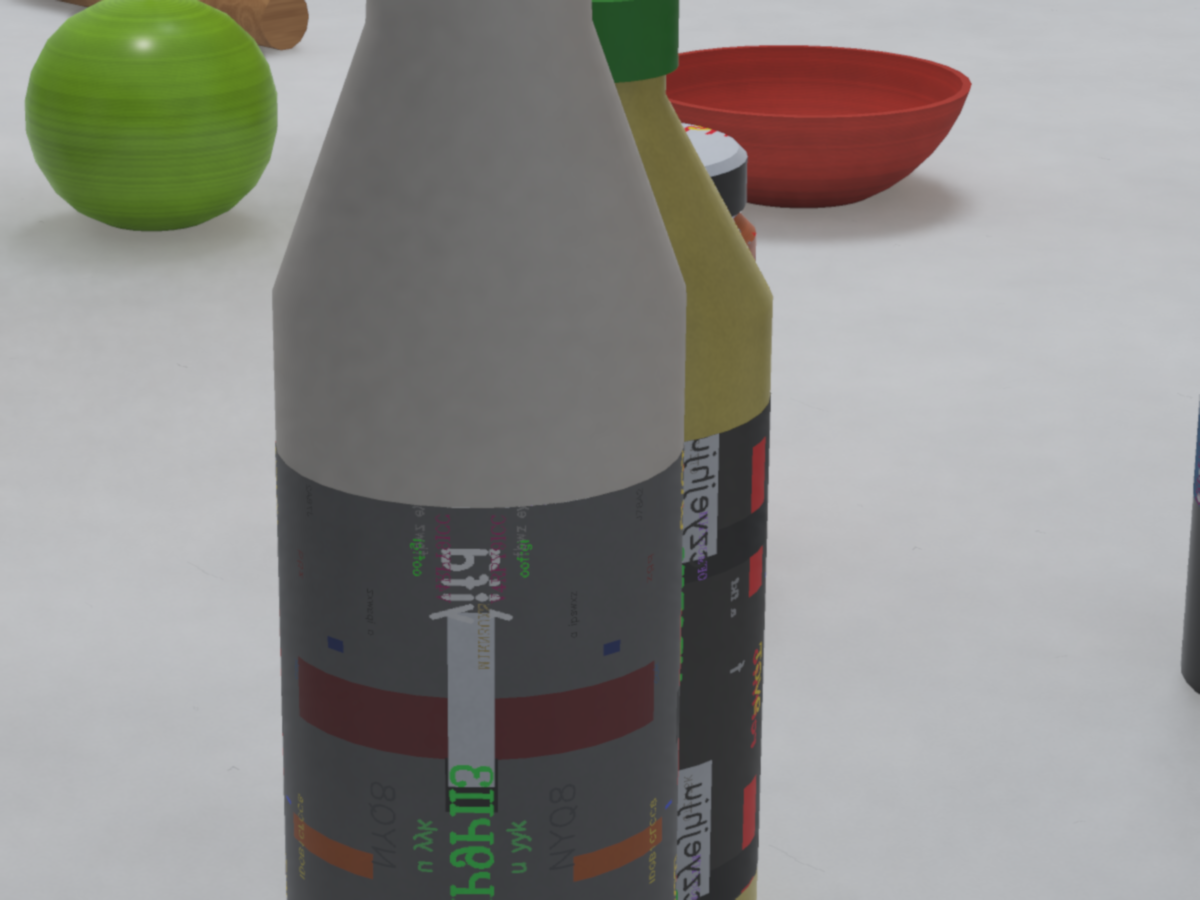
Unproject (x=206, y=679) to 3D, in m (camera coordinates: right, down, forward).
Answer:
(-0.084, 0.049, 0.677)

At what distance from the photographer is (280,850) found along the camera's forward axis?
599 millimetres

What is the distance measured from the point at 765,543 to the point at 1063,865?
10.3 cm

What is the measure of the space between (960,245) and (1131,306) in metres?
0.081

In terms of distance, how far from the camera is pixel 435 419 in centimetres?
43.7

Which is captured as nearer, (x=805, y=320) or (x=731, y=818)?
(x=731, y=818)

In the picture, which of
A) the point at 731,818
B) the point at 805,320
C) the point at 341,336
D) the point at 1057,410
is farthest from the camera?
the point at 805,320

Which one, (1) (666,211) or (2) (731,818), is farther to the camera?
(2) (731,818)

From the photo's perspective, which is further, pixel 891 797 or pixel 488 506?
pixel 891 797

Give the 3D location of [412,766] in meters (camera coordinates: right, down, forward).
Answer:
(-0.027, 0.045, 0.455)

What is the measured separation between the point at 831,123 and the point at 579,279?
1.947ft

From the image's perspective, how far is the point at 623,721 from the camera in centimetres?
46.0

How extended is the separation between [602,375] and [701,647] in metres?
0.096

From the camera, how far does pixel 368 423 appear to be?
0.441 meters

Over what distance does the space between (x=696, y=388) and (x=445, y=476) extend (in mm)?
80

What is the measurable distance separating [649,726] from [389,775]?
0.128 ft

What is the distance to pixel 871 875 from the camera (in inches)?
23.28

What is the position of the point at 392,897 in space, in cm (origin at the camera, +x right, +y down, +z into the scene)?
(-3.0, 6.5, 46.3)

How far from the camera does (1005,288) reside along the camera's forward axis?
971 mm

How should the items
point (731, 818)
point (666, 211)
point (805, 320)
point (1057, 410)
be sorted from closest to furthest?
point (666, 211)
point (731, 818)
point (1057, 410)
point (805, 320)

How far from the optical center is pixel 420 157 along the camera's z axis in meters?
0.435

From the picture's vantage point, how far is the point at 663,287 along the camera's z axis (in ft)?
1.476

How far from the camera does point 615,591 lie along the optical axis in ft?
1.485
